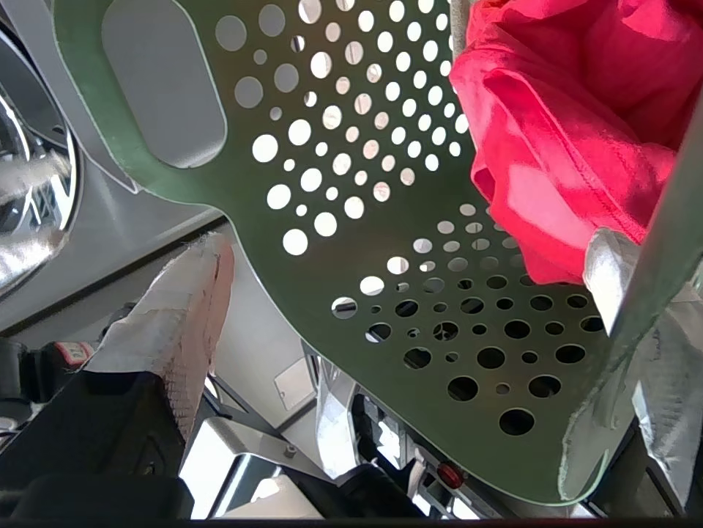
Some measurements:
Let me know the depth of the pinkish-red garment at pixel (559, 147). 19.6 cm.
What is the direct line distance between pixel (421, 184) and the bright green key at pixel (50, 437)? Not in this picture.
Give the depth of pixel (617, 248) relative to the camera. 10.2 cm.
Under 70 cm from the camera, pixel (318, 504)? (Y/N) Y.
